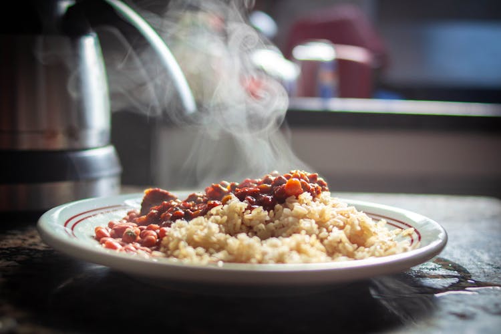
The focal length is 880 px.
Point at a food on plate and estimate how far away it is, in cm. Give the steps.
Location: (252, 224)
Opposite edges: (97, 226), (413, 229)
Apparent size = √((413 − 97)² + (229 − 226)²) = 316 px
Physical size ≈ 20.5 cm
Depth = focal length × physical size ÷ apparent size = 880 × 20.5 ÷ 316 = 57.1 cm
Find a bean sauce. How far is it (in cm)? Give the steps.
Location: (198, 204)
Opposite edges: (96, 236), (316, 174)
Apparent size = √((316 − 96)² + (236 − 174)²) = 229 px
Physical size ≈ 16.1 cm
Depth = focal length × physical size ÷ apparent size = 880 × 16.1 ÷ 229 = 61.9 cm
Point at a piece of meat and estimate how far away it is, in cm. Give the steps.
Location: (155, 198)
Opposite edges: (141, 205), (171, 192)
Apparent size = √((171 − 141)² + (205 − 192)²) = 33 px
Physical size ≈ 2.5 cm
Depth = focal length × physical size ÷ apparent size = 880 × 2.5 ÷ 33 = 66.7 cm
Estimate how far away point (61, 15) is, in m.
0.721
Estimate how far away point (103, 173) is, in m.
0.742
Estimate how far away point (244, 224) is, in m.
0.572
